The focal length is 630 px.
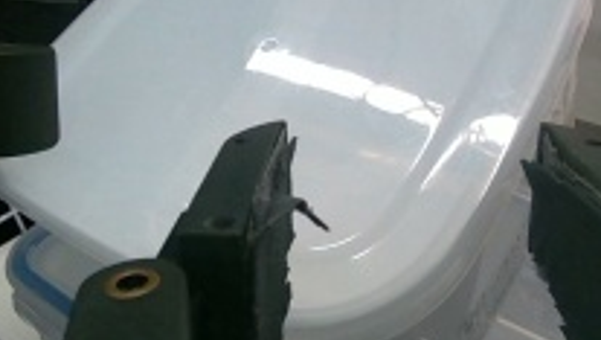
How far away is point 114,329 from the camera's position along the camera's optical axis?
6.3 cm

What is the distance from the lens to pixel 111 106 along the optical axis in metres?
0.215

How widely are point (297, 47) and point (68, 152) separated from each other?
0.081 meters

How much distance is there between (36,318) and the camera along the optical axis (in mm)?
202

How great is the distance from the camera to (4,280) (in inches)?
12.06

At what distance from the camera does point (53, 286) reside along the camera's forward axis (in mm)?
202

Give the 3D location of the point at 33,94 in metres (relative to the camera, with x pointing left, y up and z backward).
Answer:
(0.057, 0.016, -0.140)

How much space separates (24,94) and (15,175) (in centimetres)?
7.6

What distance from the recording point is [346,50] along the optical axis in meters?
0.207

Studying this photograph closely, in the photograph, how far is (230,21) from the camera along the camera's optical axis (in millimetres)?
231

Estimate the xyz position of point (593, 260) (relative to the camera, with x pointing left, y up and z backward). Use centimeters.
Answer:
(-3.7, -1.1, -7.7)

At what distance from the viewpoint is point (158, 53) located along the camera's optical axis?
0.226 metres

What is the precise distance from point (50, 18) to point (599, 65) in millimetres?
1571

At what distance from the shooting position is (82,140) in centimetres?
20.8

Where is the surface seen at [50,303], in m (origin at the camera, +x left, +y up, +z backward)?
(0.074, -0.039, -0.197)
